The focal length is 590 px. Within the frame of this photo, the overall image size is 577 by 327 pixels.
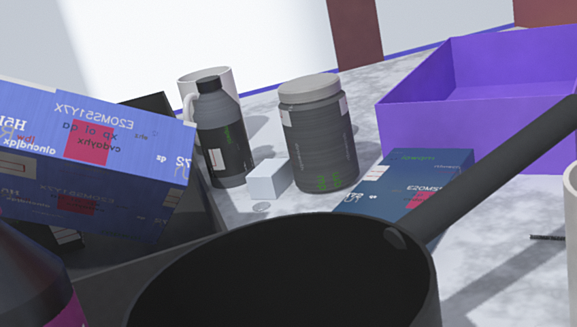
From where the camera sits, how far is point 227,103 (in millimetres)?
698

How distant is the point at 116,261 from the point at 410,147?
33.0 cm

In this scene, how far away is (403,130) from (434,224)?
0.293 m

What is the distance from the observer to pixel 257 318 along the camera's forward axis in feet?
1.359

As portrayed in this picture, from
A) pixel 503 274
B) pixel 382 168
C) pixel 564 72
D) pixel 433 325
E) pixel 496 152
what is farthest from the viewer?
pixel 564 72

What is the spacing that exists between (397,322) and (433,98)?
48.1 cm

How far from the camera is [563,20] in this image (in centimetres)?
106.1

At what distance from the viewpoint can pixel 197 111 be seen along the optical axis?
0.700 metres

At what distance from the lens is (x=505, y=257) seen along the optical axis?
18.28 inches

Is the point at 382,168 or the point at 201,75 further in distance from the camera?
the point at 201,75

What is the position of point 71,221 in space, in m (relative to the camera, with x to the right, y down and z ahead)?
(-0.209, 0.055, 0.569)

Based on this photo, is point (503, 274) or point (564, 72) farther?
point (564, 72)

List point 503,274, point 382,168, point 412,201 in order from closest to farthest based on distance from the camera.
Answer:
1. point 503,274
2. point 412,201
3. point 382,168

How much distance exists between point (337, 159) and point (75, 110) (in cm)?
27.3

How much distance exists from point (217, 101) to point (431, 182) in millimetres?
283

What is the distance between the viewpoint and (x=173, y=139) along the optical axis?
0.504 meters

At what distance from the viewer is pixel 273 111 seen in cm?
100.4

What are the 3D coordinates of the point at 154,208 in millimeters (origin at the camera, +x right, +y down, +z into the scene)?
(-121, 41, 533)

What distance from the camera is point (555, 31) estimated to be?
799 mm

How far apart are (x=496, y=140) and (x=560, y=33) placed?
0.304 meters

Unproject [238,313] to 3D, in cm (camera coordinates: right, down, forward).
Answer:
(-3.4, 10.3, 40.7)

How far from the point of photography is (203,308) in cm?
38.9
